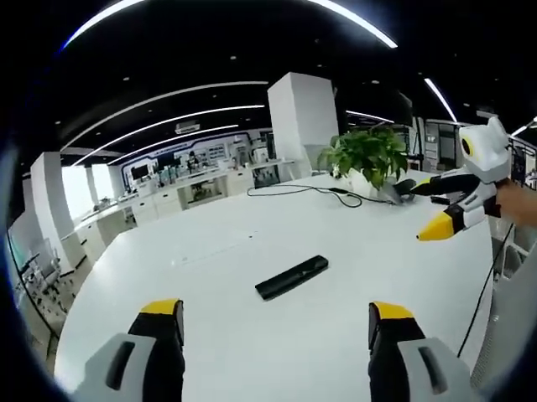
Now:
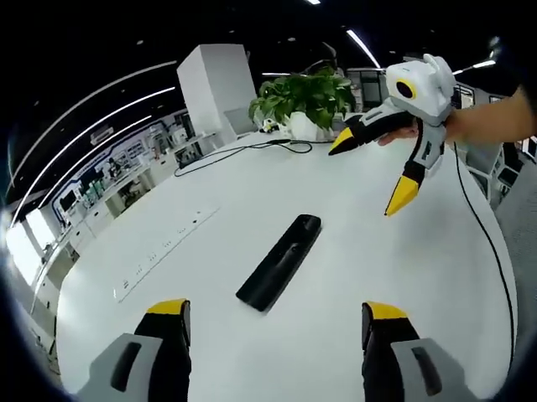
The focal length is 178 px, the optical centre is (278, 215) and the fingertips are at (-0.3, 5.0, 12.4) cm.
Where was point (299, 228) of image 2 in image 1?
[312, 263]
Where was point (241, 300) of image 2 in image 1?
[257, 290]
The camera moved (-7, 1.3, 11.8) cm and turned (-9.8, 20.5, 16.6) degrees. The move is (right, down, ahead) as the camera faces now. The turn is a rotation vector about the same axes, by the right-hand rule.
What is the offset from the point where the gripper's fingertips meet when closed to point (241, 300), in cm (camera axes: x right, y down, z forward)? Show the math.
In image 1: (257, 290)
Lens distortion: too large to triangulate
Depth by eye ≈ 17.2 cm
Right of the camera ≈ -4.0 cm
Down from the camera ≈ 9.1 cm
From the fingertips = (right, down, depth) - fingertips = (-4.0, 9.1, 17.2) - (-0.3, 5.0, 12.4) = (-3.7, 4.1, 4.8) cm
Would the fingertips close on that exact spot? no
